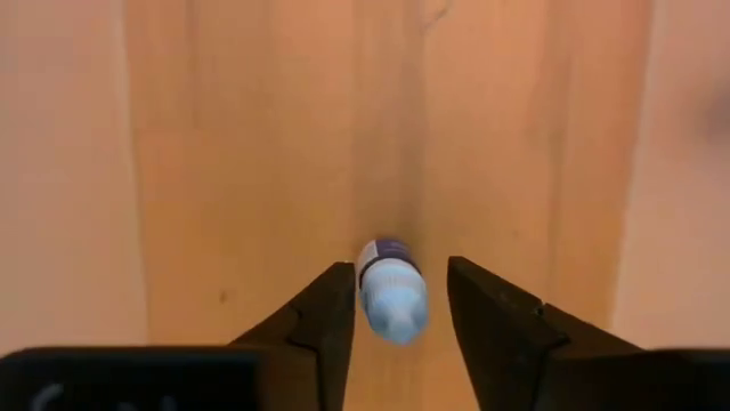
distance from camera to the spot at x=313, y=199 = 11.6 centimeters.
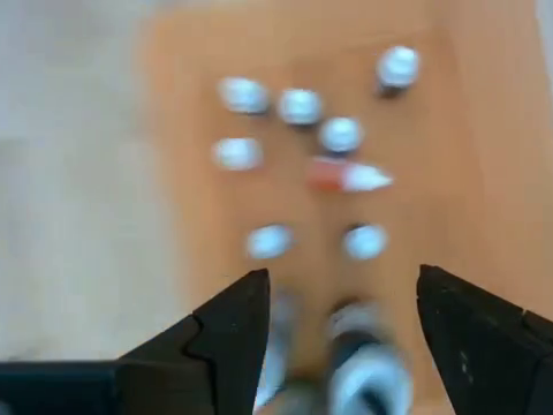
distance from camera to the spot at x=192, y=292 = 23.8 centimeters.
